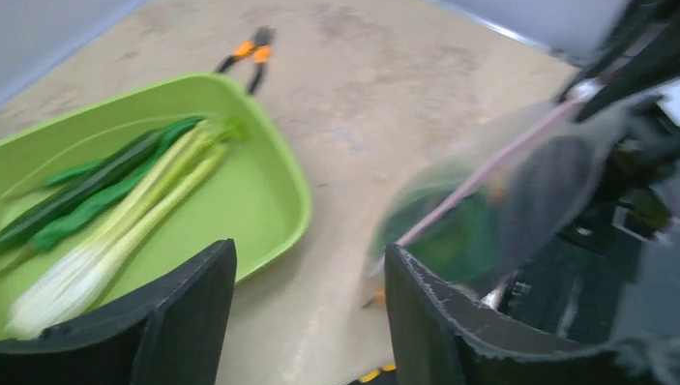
Question: Answer this for the image: the spot at <541, 340> closer to the camera than the spot at <318, 376>? (Y/N)
Answer: Y

Question: Answer this for the image: the spot at <598, 94> closer to the camera than the spot at <323, 345>? (Y/N)
Answer: Y

Question: Answer this for the image: the spot at <71, 137> closer to the camera than the spot at <641, 59>? (Y/N)
Answer: N

Question: If you measured straight from the spot at <130, 16> to the spot at <541, 340> with a ruler, what would you get?
Answer: 0.781 metres

Question: From the spot at <323, 345>, how far is the spot at <641, 59>?
Answer: 0.378 metres

